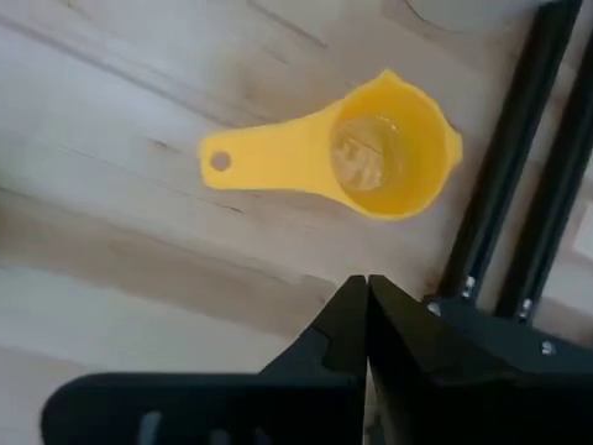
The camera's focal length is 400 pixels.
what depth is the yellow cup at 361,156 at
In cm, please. 26.4 centimetres, roughly.
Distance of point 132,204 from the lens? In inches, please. It's about 9.3 inches away.
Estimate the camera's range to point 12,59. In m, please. Estimated at 0.216 metres.
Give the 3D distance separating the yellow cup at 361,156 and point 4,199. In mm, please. The distance is about 202 millimetres.
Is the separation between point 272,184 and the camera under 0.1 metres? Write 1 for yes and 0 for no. 0
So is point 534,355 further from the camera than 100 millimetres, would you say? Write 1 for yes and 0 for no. 1
